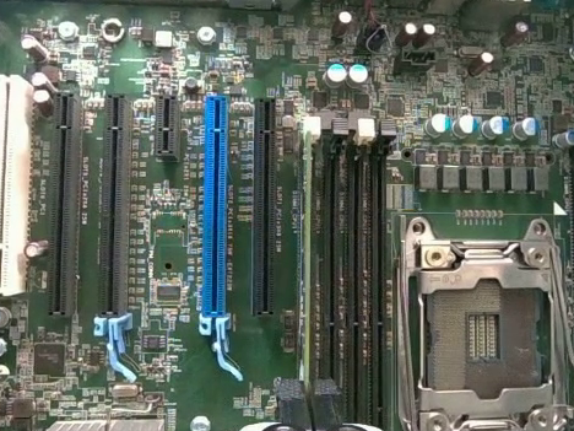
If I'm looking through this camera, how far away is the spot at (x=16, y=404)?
It's 19.1 cm away.
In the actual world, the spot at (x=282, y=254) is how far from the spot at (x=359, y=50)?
About 9.7 cm apart.
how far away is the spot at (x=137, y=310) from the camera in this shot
Roughly 19.9 cm.
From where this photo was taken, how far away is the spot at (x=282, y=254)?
Somewhere near 20.6 cm.
